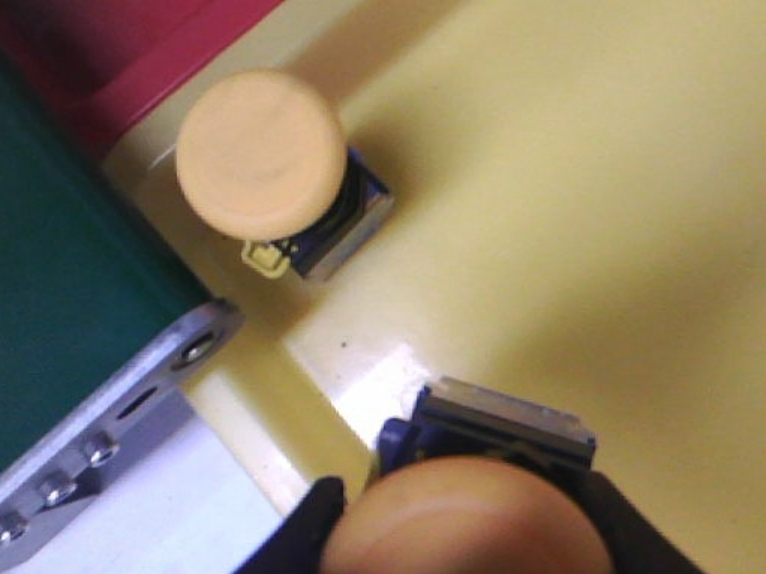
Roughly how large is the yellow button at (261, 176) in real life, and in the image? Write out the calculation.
Real size: about 3.8 cm
Edges: (261, 71), (261, 240)
Size in the image = 240 - 71 = 169 px
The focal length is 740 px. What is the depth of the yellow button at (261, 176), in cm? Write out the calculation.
Depth = focal length * real size / size in the image = 740 * 3.8 / 169 = 16.6 cm
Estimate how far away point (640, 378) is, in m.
0.236
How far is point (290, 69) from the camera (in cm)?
21.7
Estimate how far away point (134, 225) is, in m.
0.181
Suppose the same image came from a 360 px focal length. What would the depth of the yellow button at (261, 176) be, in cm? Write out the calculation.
Depth = focal length * real size / size in the image = 360 * 3.8 / 169 = 8.1 cm
